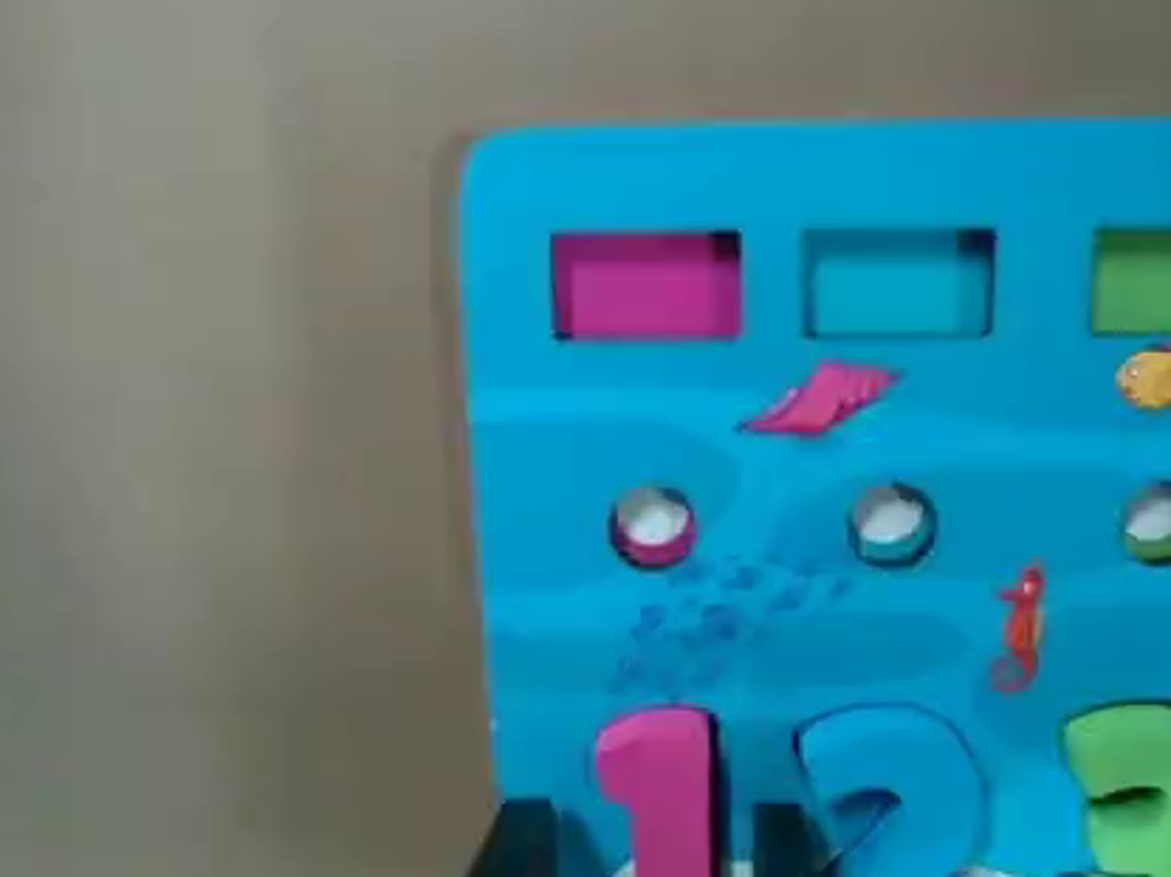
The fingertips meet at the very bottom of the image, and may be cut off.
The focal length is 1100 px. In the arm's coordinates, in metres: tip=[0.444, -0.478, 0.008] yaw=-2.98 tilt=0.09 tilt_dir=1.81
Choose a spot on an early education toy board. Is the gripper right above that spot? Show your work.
Early education toy board: at (1076, 179)
Spot straight below the gripper: (658, 826)
Gap right in the image ≈ 0.058 m
Gap up in the image ≈ 0.094 m
Image right, in the arm's axes = (cos(yaw), sin(yaw)) = (cos(-2.98), sin(-2.98)) = (-0.987, -0.161)
Image up, in the arm's axes = (-sin(yaw), cos(yaw)) = (0.161, -0.987)
Move = gap right × image right + gap up × image up = 0.058 × (-0.987, -0.161) + 0.094 × (0.161, -0.987) = (-0.042, -0.102) m
Goal = tip + move = (0.444, -0.478) + (-0.042, -0.102) = (0.402, -0.580) m
Distance to move = √((-0.042)² + (-0.102)²) = 0.110 m
Lined up (within 0.02 m)? 0.110 ≥ 0.02, so no
